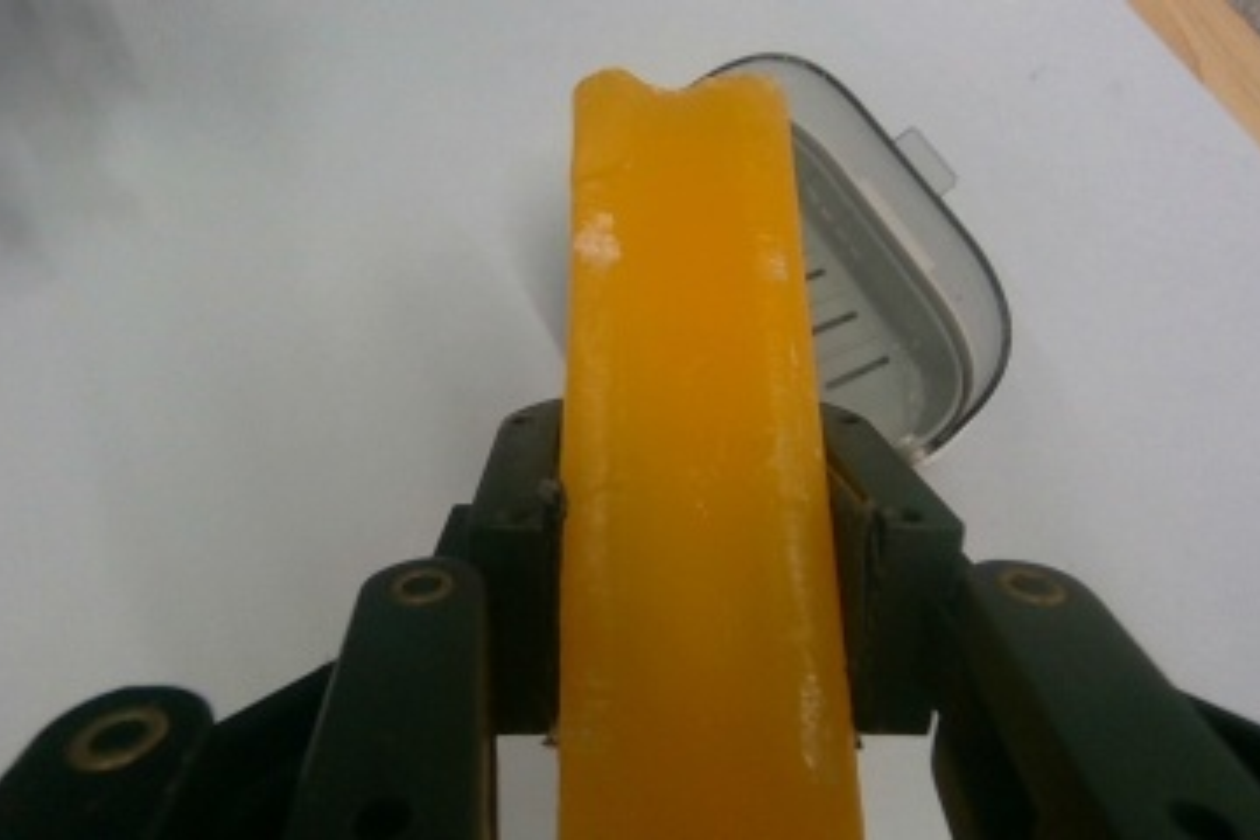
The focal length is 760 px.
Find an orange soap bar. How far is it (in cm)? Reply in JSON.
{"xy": [705, 726], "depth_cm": 7.5}
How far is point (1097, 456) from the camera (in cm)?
23.4
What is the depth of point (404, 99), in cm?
27.7
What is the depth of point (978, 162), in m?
0.267
